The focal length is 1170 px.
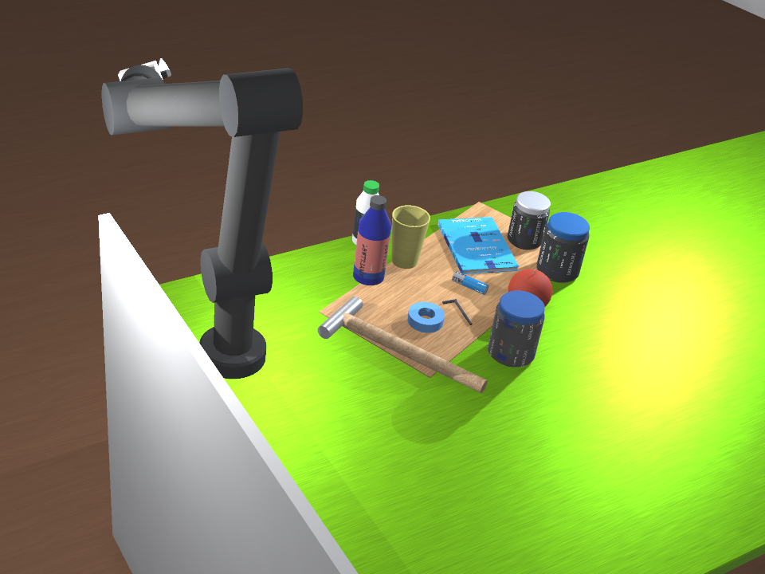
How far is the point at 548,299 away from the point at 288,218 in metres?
1.496

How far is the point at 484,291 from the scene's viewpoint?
2.221 metres

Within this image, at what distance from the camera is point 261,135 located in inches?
64.60

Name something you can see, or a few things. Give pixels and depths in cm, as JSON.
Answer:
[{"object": "battery", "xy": [470, 282], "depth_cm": 223.1}, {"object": "jar", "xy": [563, 247], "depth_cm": 223.6}]

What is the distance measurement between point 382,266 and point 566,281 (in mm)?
372

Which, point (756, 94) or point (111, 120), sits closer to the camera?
point (111, 120)

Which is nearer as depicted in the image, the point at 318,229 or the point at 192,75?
the point at 318,229

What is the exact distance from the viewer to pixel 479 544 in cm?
174.6

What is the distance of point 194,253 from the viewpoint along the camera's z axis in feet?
10.947

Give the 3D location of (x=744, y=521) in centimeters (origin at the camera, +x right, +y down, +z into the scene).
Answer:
(57.3, 37.1, 184.3)

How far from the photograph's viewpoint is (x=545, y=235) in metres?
2.261

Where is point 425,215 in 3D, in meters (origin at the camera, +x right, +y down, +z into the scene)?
(0.084, -0.137, 2.246)

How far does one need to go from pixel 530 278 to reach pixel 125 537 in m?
0.999

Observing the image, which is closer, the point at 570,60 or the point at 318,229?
the point at 318,229

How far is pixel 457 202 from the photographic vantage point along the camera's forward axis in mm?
3703

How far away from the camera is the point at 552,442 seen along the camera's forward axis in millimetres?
1938

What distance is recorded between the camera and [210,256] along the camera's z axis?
1854 mm

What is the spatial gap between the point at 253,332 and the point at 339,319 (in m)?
0.162
